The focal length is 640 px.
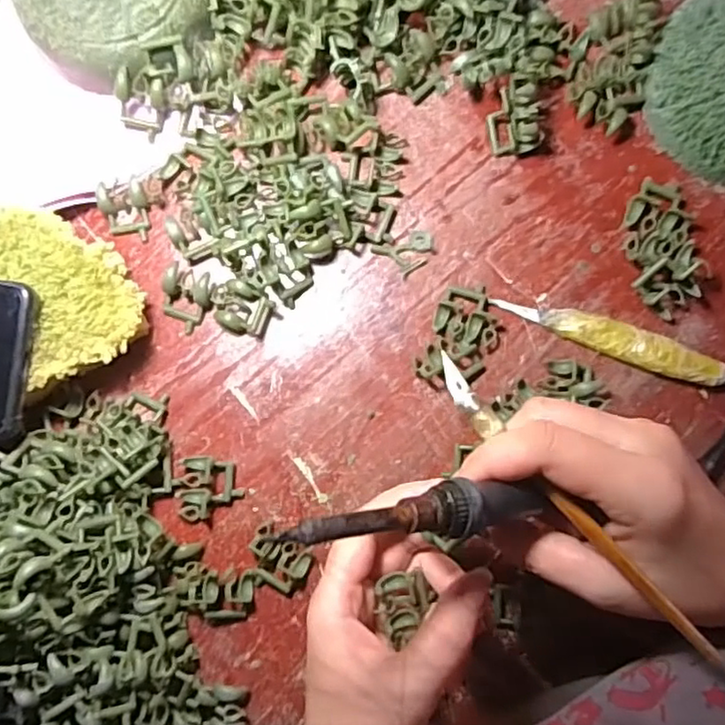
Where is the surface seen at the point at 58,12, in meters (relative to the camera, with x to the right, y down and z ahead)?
(-0.155, -0.176, 0.342)

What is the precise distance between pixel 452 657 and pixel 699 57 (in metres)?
0.325

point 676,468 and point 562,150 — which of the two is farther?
point 562,150

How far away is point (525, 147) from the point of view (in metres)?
0.357

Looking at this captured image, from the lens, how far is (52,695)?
0.987 feet

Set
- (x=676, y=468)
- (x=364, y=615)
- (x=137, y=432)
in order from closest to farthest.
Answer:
(x=676, y=468) < (x=364, y=615) < (x=137, y=432)

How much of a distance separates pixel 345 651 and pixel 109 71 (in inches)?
12.39

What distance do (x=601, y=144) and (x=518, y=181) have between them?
5.2cm

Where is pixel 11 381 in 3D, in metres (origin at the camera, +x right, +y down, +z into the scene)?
(-0.169, 0.011, 0.310)

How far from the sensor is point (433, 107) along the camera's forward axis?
0.371 metres

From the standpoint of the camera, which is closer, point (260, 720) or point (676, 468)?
point (676, 468)

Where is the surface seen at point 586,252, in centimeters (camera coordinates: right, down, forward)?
(12.5, -6.0, 36.1)

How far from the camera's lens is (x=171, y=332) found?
0.360 meters

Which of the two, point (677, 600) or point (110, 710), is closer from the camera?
point (677, 600)

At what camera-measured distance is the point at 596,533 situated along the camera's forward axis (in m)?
0.248

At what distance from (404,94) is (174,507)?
26.4cm

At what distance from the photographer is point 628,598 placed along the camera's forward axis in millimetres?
247

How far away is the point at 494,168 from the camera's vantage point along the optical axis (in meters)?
0.367

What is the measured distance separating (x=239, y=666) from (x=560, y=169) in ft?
1.076

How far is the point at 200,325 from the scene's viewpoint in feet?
1.185

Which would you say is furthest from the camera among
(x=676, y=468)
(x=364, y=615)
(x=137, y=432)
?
(x=137, y=432)

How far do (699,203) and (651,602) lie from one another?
23.1cm

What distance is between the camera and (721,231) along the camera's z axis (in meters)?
0.363
